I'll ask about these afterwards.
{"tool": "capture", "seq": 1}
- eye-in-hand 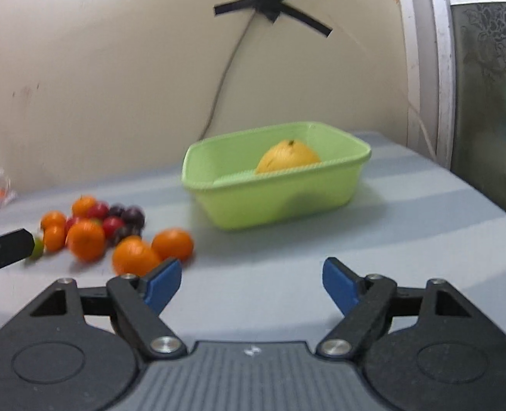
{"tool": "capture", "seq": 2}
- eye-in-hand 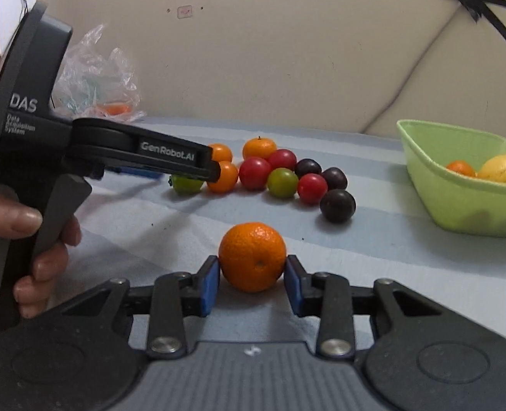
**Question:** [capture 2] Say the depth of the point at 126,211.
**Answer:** It's roughly 0.246 meters from the lens.

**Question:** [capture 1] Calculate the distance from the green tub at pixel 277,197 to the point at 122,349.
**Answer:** Best guess: 0.193 meters.

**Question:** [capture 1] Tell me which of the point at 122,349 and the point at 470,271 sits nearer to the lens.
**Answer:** The nearer one is the point at 122,349.

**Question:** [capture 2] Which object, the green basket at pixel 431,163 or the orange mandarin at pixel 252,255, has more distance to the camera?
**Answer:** I'd go with the green basket.

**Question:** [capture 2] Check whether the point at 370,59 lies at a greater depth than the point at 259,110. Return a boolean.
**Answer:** false

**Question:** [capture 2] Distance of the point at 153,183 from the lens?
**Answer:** Around 0.291 meters.

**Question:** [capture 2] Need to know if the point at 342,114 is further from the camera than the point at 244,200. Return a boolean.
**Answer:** true

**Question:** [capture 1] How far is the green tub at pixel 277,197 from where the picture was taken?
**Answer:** That's 0.235 meters.

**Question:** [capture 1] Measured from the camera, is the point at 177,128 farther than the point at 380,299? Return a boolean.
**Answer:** true

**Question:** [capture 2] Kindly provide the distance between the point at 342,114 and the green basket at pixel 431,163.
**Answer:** About 0.297 meters apart.

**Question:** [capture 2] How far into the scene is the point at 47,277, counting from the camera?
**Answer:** The point at 47,277 sits about 0.122 meters away.

